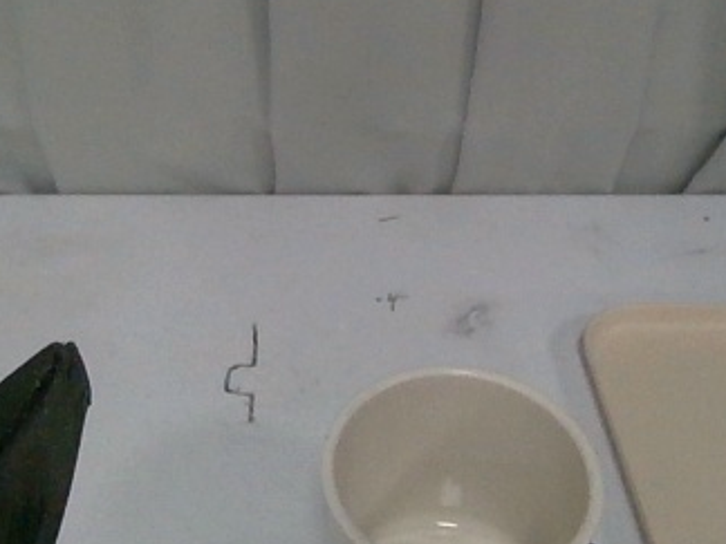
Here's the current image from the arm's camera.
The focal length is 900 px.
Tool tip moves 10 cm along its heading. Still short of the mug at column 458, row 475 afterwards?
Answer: Yes.
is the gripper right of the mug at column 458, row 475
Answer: No.
